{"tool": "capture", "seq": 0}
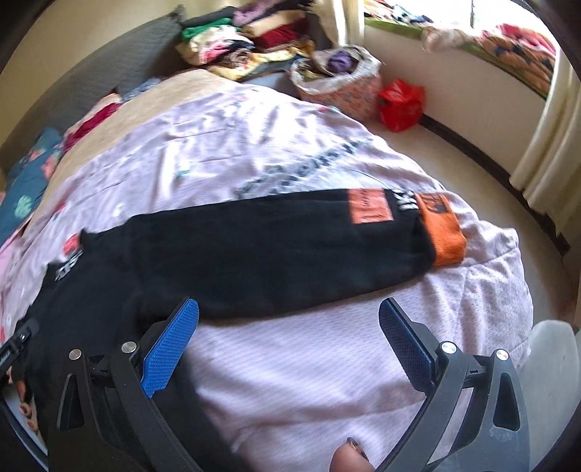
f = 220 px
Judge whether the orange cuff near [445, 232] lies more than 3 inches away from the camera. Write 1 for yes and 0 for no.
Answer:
1
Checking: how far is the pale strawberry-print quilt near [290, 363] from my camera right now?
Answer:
6.0 inches.
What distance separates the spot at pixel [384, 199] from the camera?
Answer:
8.9 inches.
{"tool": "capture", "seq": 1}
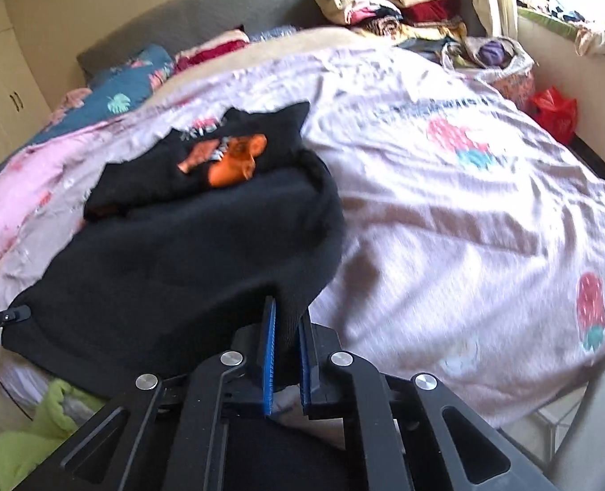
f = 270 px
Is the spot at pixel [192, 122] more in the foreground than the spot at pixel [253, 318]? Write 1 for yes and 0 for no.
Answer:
0
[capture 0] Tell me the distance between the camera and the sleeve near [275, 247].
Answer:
8.3 inches.
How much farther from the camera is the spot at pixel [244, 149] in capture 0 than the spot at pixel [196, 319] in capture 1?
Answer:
4.6 inches.
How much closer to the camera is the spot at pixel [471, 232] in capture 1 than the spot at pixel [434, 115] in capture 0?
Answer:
31.7 inches.
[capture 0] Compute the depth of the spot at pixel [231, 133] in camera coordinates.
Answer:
13.9 inches.
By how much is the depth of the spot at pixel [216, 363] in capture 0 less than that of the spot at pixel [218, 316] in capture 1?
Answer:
1.7 inches.
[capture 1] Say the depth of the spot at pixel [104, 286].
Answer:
9.5 inches.
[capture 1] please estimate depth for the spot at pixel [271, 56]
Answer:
36.5 inches.
